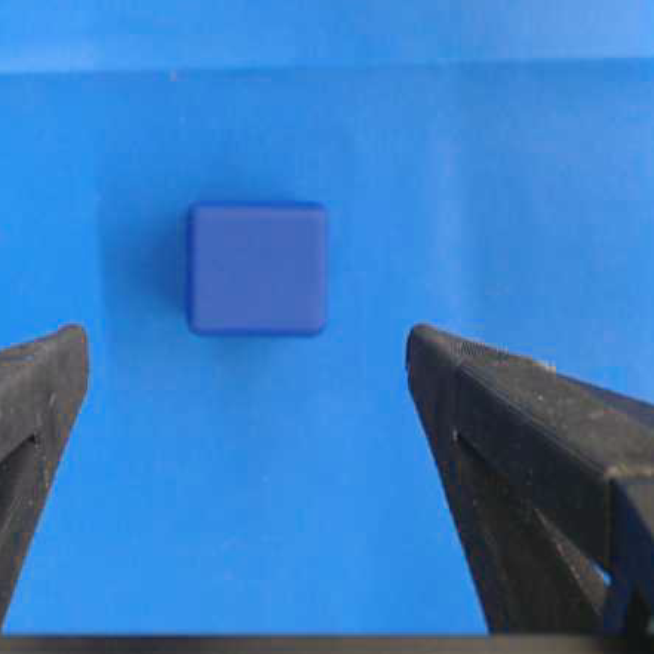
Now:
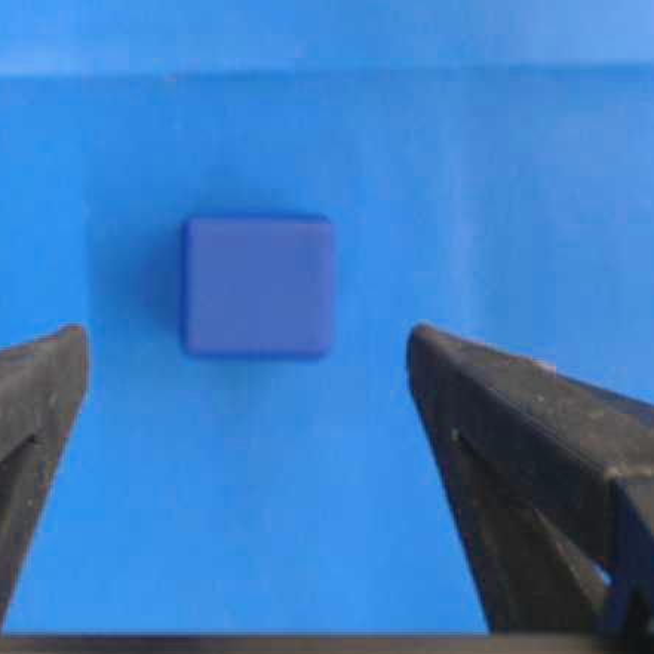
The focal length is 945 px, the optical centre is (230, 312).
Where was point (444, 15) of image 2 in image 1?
[433, 15]
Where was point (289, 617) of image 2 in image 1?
[286, 585]
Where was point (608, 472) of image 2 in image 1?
on the gripper
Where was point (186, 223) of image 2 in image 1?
[190, 211]
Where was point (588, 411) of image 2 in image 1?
on the gripper
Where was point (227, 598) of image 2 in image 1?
[227, 567]
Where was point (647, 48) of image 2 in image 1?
[626, 46]
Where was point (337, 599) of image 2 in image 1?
[331, 568]
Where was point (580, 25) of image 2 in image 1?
[563, 25]
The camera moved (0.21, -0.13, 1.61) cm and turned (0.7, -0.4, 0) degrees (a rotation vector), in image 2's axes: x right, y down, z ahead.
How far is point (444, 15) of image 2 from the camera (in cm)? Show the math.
In image 1: (433, 15)
Lens distortion: small
Without the rotation = (433, 15) rotated by (-0.7, 0.4, 0) degrees = (439, 27)
Parallax in y = 27 - 15 = 12 px
Pixels from centre = 27 - 312 = -285 px
Depth = (focal length * move down - pixels from centre * move ahead) / parallax = (945 * (-0.13) - (-285) * 1.61) / 12 = (-122.85 - (-458.85)) / 12 = 336 / 12 = 28.0 cm
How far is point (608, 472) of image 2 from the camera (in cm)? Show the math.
In image 1: it moves with the camera, so can't triangulate
Depth ≈ 9.4 cm
